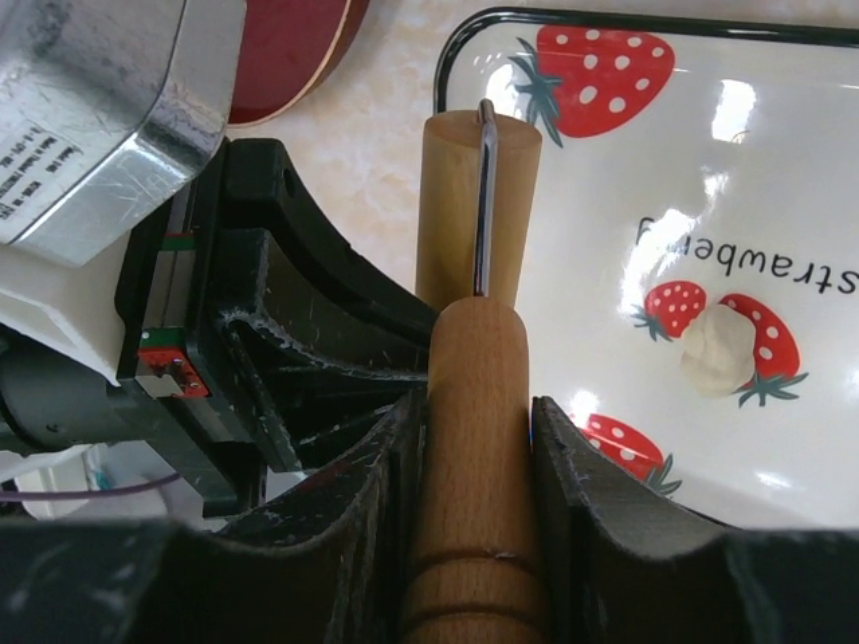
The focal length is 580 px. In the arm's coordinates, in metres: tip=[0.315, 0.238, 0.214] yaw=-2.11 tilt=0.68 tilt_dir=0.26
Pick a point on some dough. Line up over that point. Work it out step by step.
Dough: pixel (718, 338)
Where the gripper would land: (673, 236)
Error right in the picture ≈ 0.033 m
Error up in the picture ≈ -0.050 m
Picture right, in the arm's axes = (cos(yaw), sin(yaw)) = (cos(-2.11), sin(-2.11)) = (-0.513, -0.858)
Picture up, in the arm's axes = (-sin(yaw), cos(yaw)) = (0.858, -0.513)
Move = error right * picture right + error up * picture up = 0.033 * (-0.513, -0.858) + (-0.050) * (0.858, -0.513) = (-0.060, -0.003) m
Target = tip + move = (0.315, 0.238) + (-0.060, -0.003) = (0.255, 0.235) m
Distance to move = sqrt((-0.060)^2 + (-0.003)^2) = 0.060 m
Already lined up (within 0.02 m)? 0.060 >= 0.02, so no
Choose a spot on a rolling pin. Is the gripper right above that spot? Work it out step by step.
Rolling pin: pixel (477, 600)
Where the gripper would land: (673, 236)
Error right in the picture ≈ 0.029 m (as if seen from straight overhead; perspective puts the point's pixel left of the landing spot)
Error up in the picture ≈ -0.002 m
Picture right, in the arm's axes = (cos(yaw), sin(yaw)) = (cos(-2.11), sin(-2.11)) = (-0.513, -0.858)
Picture up, in the arm's axes = (-sin(yaw), cos(yaw)) = (0.858, -0.513)
Move = error right * picture right + error up * picture up = 0.029 * (-0.513, -0.858) + (-0.002) * (0.858, -0.513) = (-0.017, -0.024) m
Target = tip + move = (0.315, 0.238) + (-0.017, -0.024) = (0.298, 0.214) m
Distance to move = sqrt((-0.017)^2 + (-0.024)^2) = 0.029 m
Lined up (within 0.02 m)? 0.029 >= 0.02, so no
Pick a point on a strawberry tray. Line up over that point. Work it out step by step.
Strawberry tray: pixel (801, 175)
Where the gripper would land: (673, 236)
Error right in the picture ≈ 0.055 m
Error up in the picture ≈ 0.036 m
Picture right, in the arm's axes = (cos(yaw), sin(yaw)) = (cos(-2.11), sin(-2.11)) = (-0.513, -0.858)
Picture up, in the arm's axes = (-sin(yaw), cos(yaw)) = (0.858, -0.513)
Move = error right * picture right + error up * picture up = 0.055 * (-0.513, -0.858) + 0.036 * (0.858, -0.513) = (0.003, -0.066) m
Target = tip + move = (0.315, 0.238) + (0.003, -0.066) = (0.318, 0.172) m
Distance to move = sqrt(0.003^2 + (-0.066)^2) = 0.066 m
Already lined up (within 0.02 m)? 0.066 >= 0.02, so no
